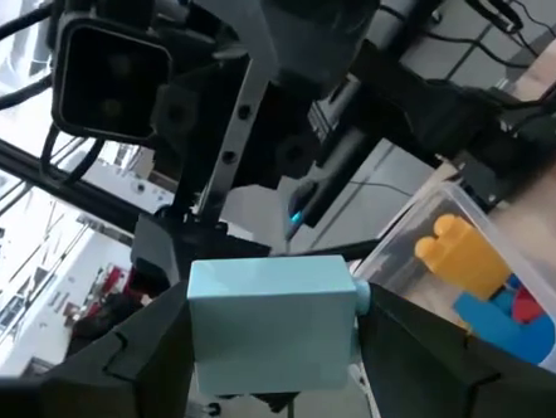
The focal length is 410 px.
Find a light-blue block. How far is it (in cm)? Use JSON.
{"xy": [273, 306], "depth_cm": 9.5}
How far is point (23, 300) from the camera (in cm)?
473.1
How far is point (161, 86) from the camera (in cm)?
17.4
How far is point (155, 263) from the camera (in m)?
0.175
